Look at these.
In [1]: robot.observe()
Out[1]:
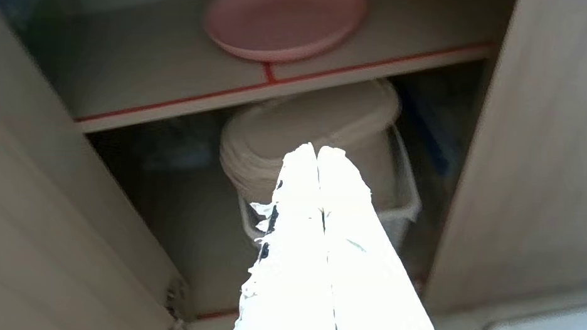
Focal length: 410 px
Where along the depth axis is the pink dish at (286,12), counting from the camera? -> Approx. 53.7 cm
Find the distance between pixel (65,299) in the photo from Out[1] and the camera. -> Approx. 35.4 cm
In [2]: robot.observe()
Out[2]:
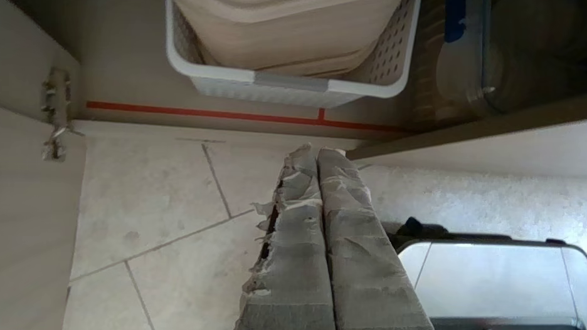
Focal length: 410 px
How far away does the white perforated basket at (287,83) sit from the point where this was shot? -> Approx. 43.4 cm
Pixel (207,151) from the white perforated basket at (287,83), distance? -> Approx. 28.2 cm
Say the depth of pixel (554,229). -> Approx. 79.1 cm
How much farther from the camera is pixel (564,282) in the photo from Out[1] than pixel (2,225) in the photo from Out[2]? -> 32.5 cm
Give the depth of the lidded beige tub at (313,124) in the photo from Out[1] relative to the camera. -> Approx. 53.3 cm
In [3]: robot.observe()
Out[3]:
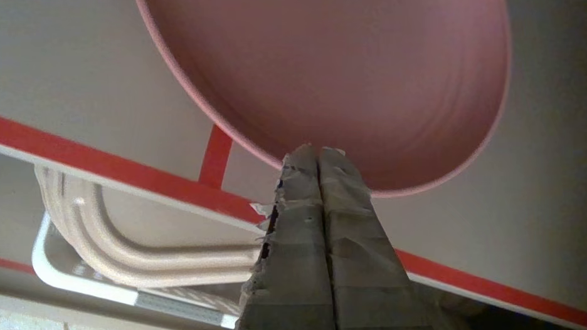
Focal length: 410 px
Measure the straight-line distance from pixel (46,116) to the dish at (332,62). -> Approx. 12.2 cm
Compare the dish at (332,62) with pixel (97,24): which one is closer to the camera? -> Pixel (97,24)
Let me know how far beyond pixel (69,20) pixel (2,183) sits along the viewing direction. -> Approx. 32.6 cm
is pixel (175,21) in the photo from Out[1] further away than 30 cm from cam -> Yes
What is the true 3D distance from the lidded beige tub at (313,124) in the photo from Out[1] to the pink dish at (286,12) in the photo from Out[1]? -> Approx. 15.0 cm
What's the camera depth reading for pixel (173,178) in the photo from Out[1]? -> Approx. 94.5 cm
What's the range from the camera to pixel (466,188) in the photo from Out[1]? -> Approx. 44.6 cm
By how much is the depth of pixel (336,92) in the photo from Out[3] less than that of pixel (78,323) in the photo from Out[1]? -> 17.4 cm
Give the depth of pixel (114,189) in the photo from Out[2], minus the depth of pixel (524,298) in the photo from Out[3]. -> 41.4 cm
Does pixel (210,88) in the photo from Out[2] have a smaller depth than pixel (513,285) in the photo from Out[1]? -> Yes
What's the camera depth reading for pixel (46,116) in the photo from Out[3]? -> Approx. 13.6 cm
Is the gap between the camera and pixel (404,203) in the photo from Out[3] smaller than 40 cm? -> Yes
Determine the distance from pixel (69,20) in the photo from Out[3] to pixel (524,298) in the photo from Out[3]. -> Approx. 26.0 cm
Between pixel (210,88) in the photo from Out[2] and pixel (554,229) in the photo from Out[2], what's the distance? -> Approx. 70.5 cm
